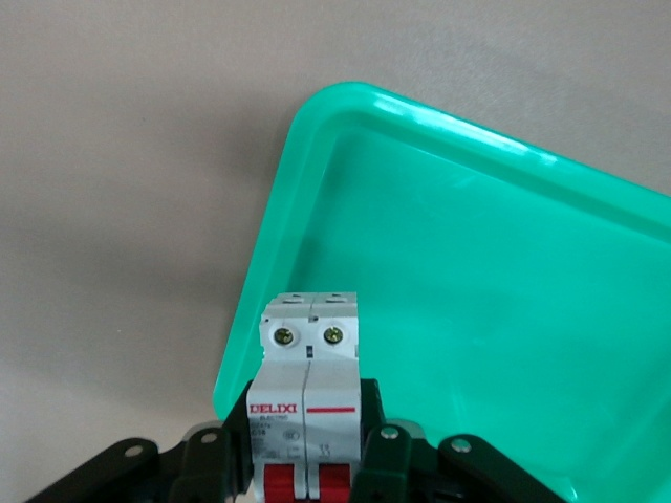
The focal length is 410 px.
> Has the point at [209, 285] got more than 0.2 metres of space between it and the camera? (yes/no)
Yes
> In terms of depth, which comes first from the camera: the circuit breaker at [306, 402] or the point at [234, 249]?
The circuit breaker at [306, 402]
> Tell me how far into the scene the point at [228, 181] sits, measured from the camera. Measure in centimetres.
27 centimetres
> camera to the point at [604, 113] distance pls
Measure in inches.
9 inches
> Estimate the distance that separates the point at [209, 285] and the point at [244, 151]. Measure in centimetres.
10 centimetres
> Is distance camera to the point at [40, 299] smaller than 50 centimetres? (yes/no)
Yes
